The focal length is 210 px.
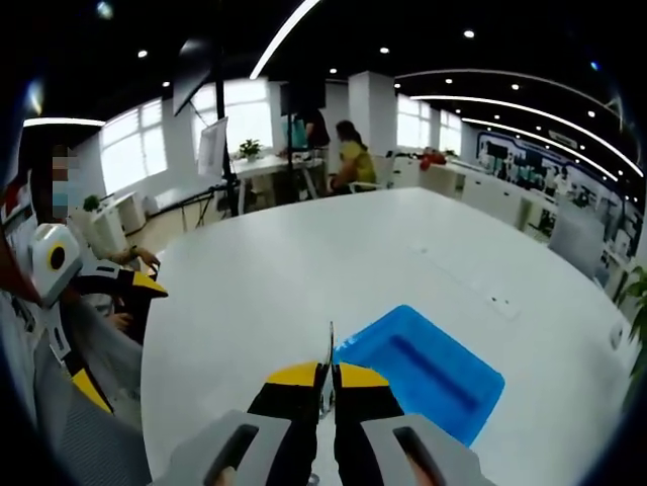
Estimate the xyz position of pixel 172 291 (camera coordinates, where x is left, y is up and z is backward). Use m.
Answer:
(0.311, -0.067, -0.347)

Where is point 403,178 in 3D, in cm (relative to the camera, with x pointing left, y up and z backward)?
(-121.4, 123.3, -301.0)

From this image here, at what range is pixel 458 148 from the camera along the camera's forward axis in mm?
5452

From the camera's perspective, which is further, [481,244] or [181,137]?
[181,137]

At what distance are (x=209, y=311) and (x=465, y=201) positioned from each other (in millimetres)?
2778

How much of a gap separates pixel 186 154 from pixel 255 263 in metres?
4.204

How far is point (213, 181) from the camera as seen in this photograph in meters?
0.657

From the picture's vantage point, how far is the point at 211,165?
0.677 meters

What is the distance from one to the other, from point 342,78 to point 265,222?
4.627 meters

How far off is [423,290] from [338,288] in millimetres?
152

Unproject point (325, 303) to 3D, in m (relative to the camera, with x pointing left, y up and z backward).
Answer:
(0.002, -0.072, -0.331)

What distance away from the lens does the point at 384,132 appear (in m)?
3.369

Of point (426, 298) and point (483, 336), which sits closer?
point (483, 336)

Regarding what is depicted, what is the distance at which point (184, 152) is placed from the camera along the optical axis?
3068mm

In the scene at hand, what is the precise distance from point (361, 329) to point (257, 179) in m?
3.175

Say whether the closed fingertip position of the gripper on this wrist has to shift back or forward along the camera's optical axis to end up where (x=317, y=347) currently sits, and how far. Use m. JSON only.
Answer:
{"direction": "forward", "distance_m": 0.134}

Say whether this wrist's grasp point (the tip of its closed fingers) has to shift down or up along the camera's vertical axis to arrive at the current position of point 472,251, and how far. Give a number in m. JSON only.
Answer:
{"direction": "up", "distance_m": 0.078}

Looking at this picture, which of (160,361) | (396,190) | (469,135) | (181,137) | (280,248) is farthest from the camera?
(469,135)

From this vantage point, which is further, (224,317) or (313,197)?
(313,197)

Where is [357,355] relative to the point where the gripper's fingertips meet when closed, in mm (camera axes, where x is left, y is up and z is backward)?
(-32, -52, -102)

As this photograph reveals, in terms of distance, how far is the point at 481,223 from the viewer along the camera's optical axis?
0.627 metres

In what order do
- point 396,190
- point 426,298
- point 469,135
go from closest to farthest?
point 426,298, point 396,190, point 469,135

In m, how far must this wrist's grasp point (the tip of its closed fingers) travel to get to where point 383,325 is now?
0.126

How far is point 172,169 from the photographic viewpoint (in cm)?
309.4

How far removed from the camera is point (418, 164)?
8.634ft

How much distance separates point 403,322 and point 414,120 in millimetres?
6040

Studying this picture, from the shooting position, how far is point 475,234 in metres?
0.545
